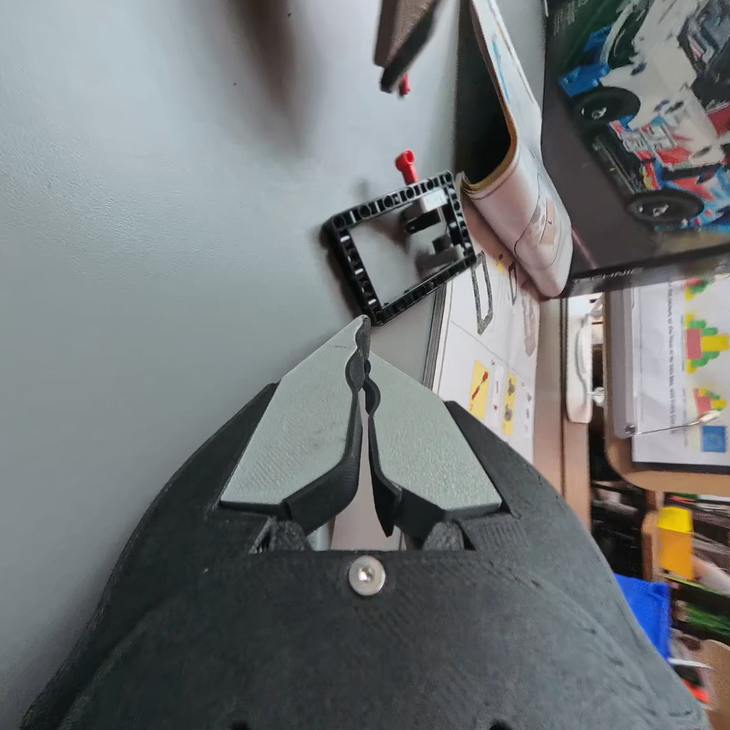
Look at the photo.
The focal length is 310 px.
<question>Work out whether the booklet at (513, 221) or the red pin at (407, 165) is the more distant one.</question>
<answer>booklet</answer>
